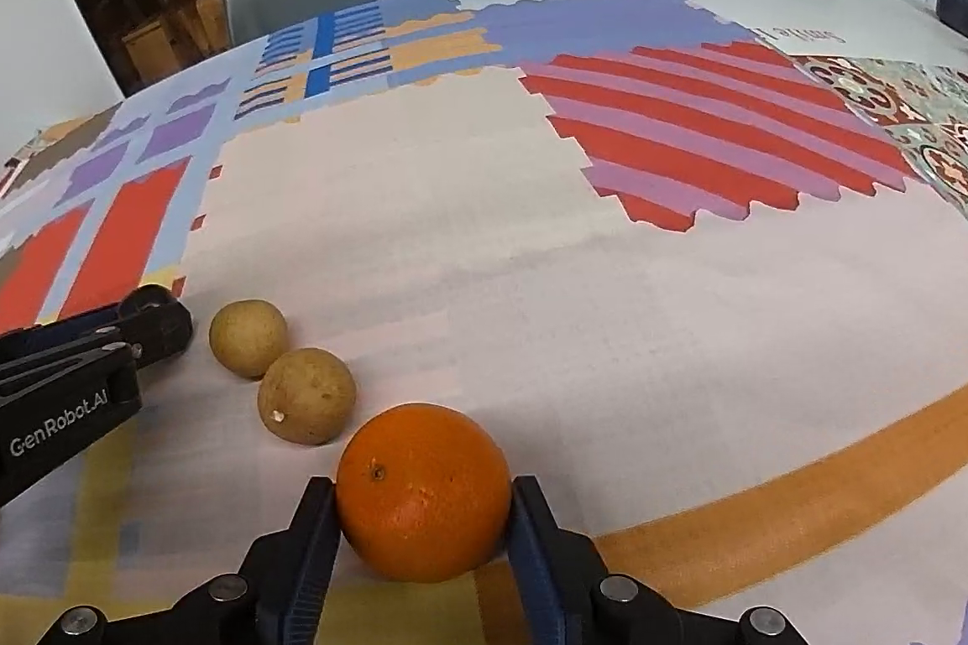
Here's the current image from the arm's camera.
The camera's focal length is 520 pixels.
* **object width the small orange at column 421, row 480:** 37 mm
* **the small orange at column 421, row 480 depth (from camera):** 100 mm
